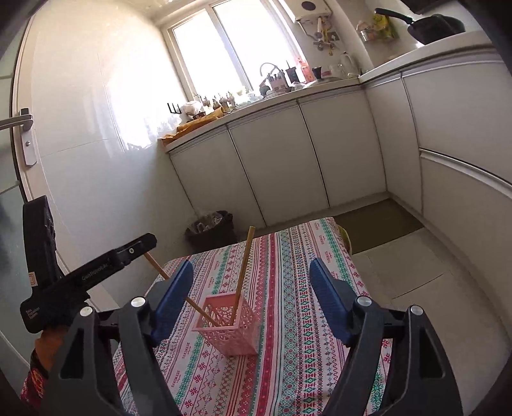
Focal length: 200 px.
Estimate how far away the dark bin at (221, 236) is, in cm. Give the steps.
True size ≈ 26.2 cm
Edge pixels: (186, 238), (233, 225)
Size in the image = √((233 − 186)² + (238 − 225)²) = 49 px
Distance = focal length × true size ÷ size in the image = 200 × 26.2 ÷ 49 = 106.9 cm
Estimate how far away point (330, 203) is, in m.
1.087
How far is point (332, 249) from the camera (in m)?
0.436
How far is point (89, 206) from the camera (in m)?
0.501
